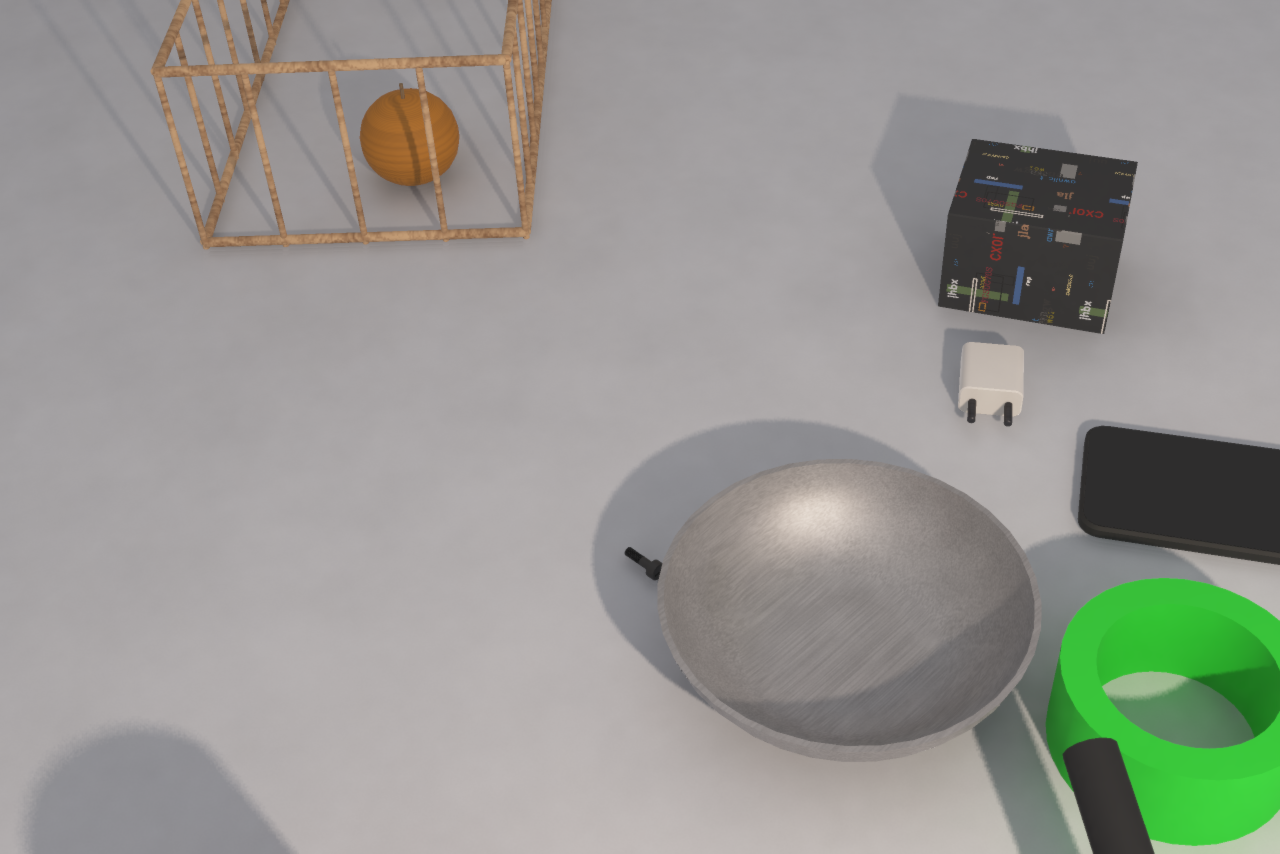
### Is the separation between the plug at (991, 380) and the camera under 19 inches? Reply YES or NO.
NO.

### How far is the bolt at (645, 563) from where the picture was taken, in inches? Just the number.
31.1

### Work out how far the plug at (991, 380) is from the bowl at (849, 609). (Unit: inches) Just the number.
6.6

